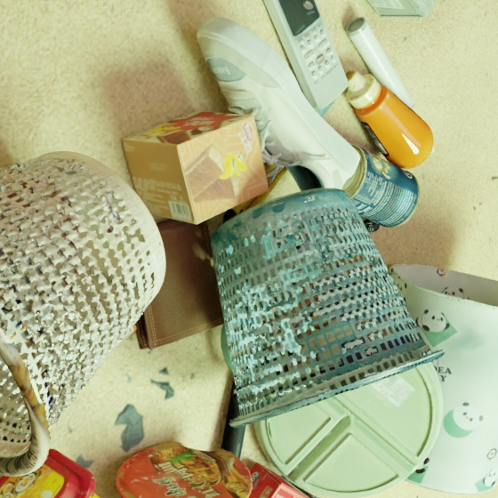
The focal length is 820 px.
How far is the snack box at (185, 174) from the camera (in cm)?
78.5
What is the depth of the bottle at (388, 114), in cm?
99.1
